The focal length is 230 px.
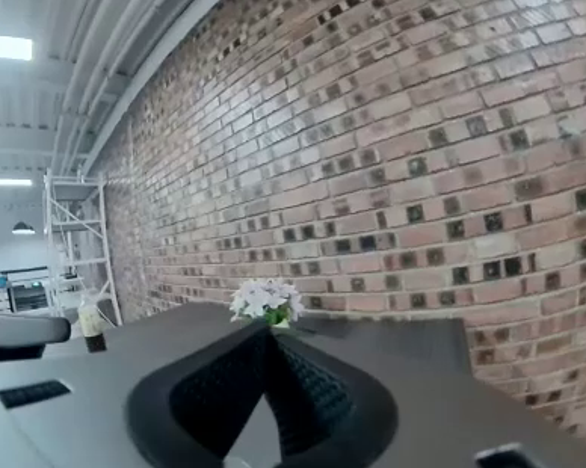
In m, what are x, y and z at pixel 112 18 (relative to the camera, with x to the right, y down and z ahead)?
(-1.359, -1.628, 0.943)

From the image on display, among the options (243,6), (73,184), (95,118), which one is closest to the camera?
(243,6)

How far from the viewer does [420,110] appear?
20.60 inches

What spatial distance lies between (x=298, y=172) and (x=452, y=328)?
636mm

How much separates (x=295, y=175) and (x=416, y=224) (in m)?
0.404

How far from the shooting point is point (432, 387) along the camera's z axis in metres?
0.349

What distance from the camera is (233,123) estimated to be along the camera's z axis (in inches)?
34.29

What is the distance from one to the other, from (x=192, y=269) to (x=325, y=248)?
77.1 cm

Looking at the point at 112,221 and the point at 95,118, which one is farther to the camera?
the point at 95,118

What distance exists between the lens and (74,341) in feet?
2.028

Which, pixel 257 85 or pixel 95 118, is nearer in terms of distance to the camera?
pixel 257 85

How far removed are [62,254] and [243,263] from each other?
223.4 centimetres

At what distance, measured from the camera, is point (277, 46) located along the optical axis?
0.706 metres

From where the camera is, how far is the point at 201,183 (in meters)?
1.024

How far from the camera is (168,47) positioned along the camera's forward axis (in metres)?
1.094

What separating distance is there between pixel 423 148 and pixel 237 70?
32.22 inches

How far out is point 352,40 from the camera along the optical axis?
1.861 ft

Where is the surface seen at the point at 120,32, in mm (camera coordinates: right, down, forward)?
(-1102, -1290, 870)

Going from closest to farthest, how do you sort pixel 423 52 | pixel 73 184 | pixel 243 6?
pixel 423 52 < pixel 243 6 < pixel 73 184

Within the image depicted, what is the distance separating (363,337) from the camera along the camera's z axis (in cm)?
59.0

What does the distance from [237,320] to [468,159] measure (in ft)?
2.942

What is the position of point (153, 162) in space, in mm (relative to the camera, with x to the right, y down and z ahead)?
(-925, -463, 1285)

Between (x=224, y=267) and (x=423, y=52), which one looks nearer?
(x=423, y=52)
